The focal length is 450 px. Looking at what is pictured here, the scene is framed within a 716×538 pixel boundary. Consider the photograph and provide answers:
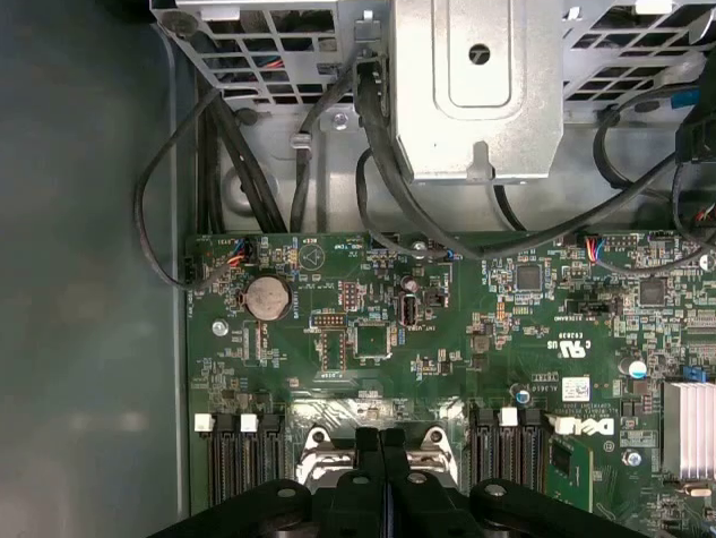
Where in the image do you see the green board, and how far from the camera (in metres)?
(369, 291), 0.212 metres

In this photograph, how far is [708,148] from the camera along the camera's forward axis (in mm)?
153

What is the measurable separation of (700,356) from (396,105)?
0.631 feet

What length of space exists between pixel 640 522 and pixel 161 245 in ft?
0.841

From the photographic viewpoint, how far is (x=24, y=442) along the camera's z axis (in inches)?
4.25

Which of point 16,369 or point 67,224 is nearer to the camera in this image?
point 16,369

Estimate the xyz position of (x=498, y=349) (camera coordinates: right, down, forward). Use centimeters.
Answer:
(6.6, 3.8, 21.1)

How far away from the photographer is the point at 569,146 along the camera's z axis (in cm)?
22.5

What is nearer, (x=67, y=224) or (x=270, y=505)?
(x=270, y=505)

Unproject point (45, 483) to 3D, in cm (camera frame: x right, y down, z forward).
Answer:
(-8.3, 5.7, 11.7)

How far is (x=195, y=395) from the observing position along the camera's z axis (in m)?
0.212

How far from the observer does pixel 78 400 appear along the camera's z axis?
132 mm

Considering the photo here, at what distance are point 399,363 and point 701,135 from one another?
0.146 metres

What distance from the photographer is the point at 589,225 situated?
0.200 m

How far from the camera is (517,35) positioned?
0.422ft

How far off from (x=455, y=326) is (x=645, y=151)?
13.1cm

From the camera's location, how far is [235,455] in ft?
0.685

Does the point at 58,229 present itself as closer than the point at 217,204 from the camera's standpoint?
Yes
